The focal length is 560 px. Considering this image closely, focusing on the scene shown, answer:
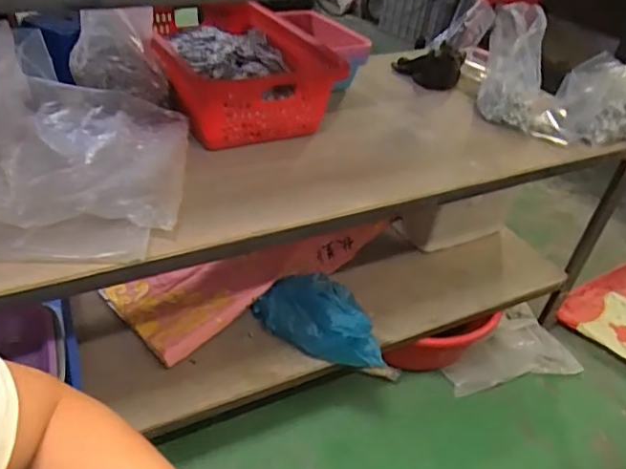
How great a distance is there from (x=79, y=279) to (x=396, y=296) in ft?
2.65

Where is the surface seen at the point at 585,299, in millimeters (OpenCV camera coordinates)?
(756, 184, 1687)

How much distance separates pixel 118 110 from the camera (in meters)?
0.96

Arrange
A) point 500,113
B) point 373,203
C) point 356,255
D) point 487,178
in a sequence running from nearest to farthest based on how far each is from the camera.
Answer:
point 373,203 → point 487,178 → point 500,113 → point 356,255

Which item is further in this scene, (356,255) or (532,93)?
(356,255)

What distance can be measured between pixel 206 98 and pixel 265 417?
2.352ft

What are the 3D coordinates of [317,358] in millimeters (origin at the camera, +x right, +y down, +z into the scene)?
(7, 253, 1147)

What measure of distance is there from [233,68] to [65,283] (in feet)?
1.91

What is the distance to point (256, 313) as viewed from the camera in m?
1.21

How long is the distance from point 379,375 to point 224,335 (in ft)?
1.43

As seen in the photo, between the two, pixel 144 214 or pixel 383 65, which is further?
pixel 383 65

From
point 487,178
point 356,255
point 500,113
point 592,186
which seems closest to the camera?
point 487,178

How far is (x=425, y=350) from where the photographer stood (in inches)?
51.86

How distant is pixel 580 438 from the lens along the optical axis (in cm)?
131.6

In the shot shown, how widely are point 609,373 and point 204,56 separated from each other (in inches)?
48.98

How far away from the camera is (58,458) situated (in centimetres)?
29.2

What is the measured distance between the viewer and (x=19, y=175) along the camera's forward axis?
0.82 metres

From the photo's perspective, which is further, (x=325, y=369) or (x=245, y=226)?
(x=325, y=369)

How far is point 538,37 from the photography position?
1201 mm

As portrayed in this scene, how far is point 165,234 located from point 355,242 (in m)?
0.68

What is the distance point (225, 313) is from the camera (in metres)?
1.13

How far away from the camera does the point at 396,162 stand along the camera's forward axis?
1.06 m

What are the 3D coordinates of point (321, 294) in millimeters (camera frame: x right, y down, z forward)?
(15, 125, 1171)
